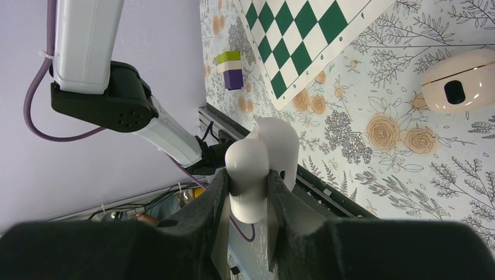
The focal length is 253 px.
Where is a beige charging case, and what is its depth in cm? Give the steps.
Location: (461, 87)
Opposite edges: (455, 56), (468, 109)
Size in pixels = √((468 - 455)² + (109 - 56)²) = 55 px
True size ≈ 4.2 cm
Depth = focal length × true size / size in pixels = 253 × 4.2 / 55 = 19.3 cm
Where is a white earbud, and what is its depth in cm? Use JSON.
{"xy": [252, 175], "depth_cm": 13.0}
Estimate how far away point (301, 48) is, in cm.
37.4
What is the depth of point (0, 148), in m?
0.687
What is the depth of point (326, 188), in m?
0.394
